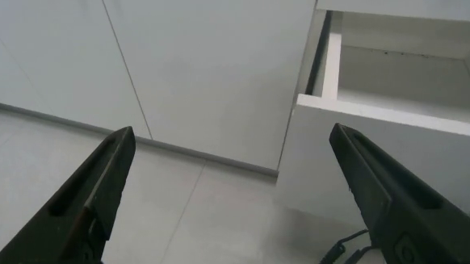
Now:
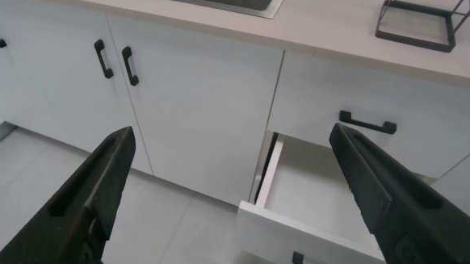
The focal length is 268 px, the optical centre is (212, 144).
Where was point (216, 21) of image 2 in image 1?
out of view
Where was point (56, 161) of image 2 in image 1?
[34, 139]
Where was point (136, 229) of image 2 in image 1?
[135, 210]
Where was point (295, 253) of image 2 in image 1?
hidden
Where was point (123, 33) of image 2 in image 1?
out of view
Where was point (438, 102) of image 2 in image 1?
out of view
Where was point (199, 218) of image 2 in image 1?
[215, 190]
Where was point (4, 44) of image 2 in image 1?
out of view
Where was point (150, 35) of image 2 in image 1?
out of view
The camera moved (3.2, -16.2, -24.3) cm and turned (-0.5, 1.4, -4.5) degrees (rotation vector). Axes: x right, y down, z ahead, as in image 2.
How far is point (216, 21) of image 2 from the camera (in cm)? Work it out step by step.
In image 1: out of view, so can't triangulate
Depth ≈ 50.1 cm
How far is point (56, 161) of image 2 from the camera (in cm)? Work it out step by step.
In image 1: (34, 139)
Lens distortion: small
Corrected for the turn = (34, 139) rotated by (0.5, -1.4, 4.5) degrees = (25, 122)
Disparity in y = 122 − 161 = -39 px
Pixels from centre = 122 − 144 = -22 px
Depth = (focal length × move down − pixels from centre × move ahead) ÷ disparity = (268 × (-16.2) − (-22) × (-24.3)) ÷ (-39) = (-4341.6 − 534.6) ÷ (-39) = -4876.2 ÷ (-39) = 125.0 cm
